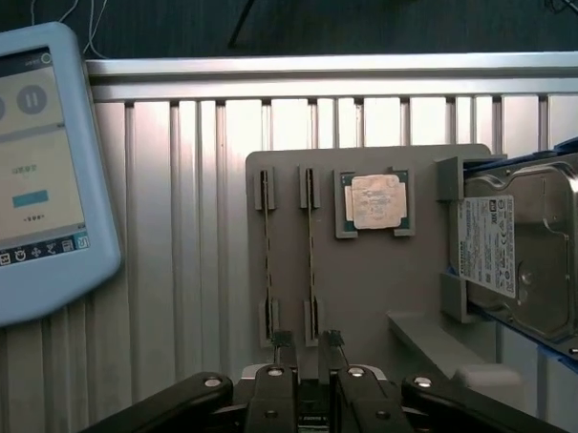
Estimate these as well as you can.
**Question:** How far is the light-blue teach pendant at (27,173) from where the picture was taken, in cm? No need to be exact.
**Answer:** 29cm

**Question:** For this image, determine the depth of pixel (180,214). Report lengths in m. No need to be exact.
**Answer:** 0.33m

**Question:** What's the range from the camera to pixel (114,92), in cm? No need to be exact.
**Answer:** 32cm

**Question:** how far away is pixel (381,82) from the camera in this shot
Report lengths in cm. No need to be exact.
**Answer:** 33cm

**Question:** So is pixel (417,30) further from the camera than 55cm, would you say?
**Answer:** Yes

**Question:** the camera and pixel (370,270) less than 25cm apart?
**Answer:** No

